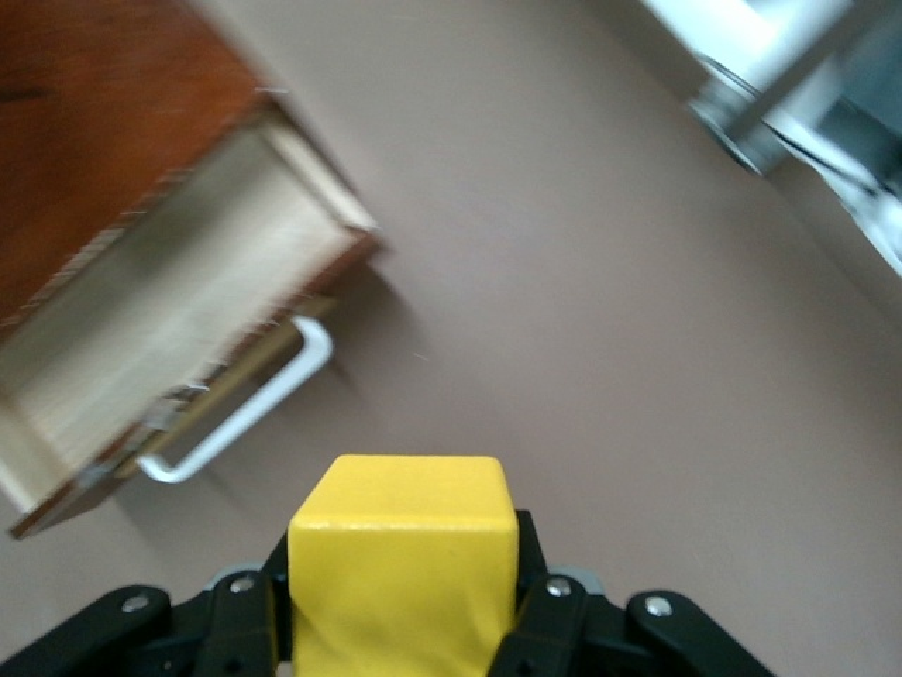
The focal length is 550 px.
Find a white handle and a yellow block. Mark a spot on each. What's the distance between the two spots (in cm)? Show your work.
White handle: pixel (314, 353), depth ≈ 42.4 cm
Yellow block: pixel (402, 542), depth ≈ 11.8 cm
Offset in the image plane ≈ 10.3 cm
Depth offset = 42.4 − 11.8 = 30.6 cm
Distance = √(offset in the image plane² + depth offset²) = √(10.3² + 30.6²) = 32.3 cm
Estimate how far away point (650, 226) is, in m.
0.548
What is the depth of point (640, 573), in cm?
52.9
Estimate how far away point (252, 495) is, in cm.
54.9
